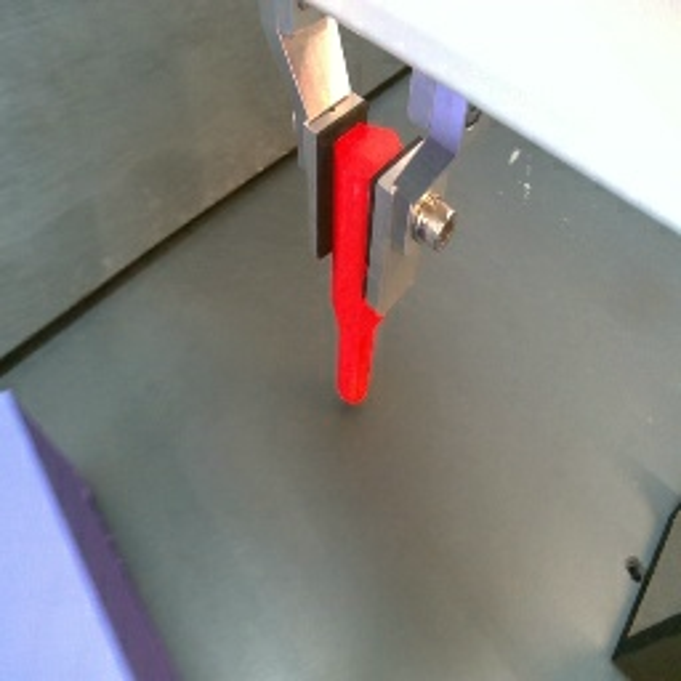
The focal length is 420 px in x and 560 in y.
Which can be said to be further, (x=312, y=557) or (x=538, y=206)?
(x=538, y=206)

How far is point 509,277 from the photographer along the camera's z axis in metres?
0.248

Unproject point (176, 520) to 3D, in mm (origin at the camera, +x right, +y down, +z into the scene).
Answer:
(-69, 59, 185)

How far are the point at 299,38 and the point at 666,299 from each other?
0.773 feet

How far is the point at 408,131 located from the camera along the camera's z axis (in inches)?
12.80

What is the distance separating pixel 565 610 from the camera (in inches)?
6.39

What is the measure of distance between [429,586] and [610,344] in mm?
143

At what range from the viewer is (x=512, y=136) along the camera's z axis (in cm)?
31.8

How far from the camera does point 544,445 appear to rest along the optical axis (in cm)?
19.6

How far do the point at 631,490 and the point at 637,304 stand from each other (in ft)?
0.303

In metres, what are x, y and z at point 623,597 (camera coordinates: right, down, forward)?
(0.116, 0.076, 0.164)

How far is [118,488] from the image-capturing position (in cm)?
19.3

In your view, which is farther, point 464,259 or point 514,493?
point 464,259

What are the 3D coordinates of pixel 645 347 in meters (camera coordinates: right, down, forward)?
(0.167, 0.001, 0.221)

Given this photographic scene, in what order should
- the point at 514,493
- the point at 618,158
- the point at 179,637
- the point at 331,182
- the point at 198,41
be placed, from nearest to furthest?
the point at 618,158
the point at 331,182
the point at 179,637
the point at 514,493
the point at 198,41

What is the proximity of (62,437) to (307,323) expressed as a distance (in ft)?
0.433

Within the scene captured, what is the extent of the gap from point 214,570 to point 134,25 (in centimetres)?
24.1

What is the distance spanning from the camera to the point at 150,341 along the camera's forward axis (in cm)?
23.3

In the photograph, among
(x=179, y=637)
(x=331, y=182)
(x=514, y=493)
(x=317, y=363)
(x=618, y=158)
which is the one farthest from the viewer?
(x=317, y=363)

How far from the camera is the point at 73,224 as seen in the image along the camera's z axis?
0.774 feet

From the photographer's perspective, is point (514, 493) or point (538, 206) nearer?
point (514, 493)

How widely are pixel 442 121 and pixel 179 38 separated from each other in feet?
0.750

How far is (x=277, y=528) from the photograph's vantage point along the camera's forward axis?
182 millimetres
